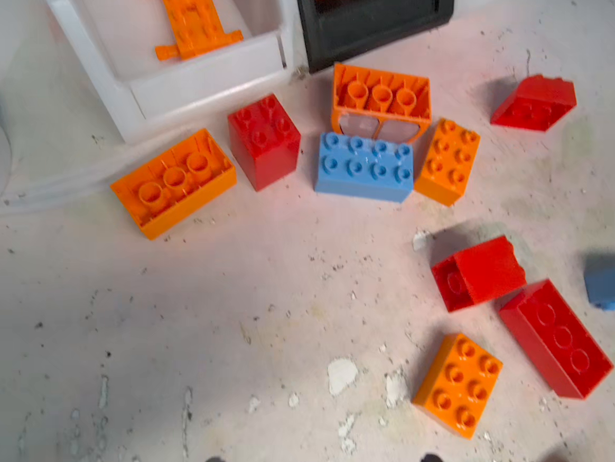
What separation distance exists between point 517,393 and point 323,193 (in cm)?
17.8

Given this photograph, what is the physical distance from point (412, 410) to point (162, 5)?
0.313m

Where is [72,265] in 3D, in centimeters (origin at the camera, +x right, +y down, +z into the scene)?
(-13.8, 2.0, 21.3)

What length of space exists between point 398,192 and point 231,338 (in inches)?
5.44

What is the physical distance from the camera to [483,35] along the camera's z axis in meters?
0.309

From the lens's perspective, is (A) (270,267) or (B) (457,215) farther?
(B) (457,215)

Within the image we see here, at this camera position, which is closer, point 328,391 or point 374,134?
point 328,391

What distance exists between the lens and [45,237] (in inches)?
8.56

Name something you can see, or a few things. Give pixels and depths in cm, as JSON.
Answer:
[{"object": "orange brick", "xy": [458, 385], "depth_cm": 19.7}]

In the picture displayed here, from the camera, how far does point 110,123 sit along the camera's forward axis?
245 millimetres

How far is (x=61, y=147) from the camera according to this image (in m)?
0.236

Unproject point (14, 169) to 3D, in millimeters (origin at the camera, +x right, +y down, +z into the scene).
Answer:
(-179, -34, 229)

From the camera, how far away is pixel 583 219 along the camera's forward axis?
0.266 meters

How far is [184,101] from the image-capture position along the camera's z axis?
217 millimetres

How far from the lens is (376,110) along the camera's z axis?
0.769 ft

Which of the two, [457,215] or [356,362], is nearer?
[356,362]

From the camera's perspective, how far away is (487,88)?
0.960 feet

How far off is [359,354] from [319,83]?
185mm
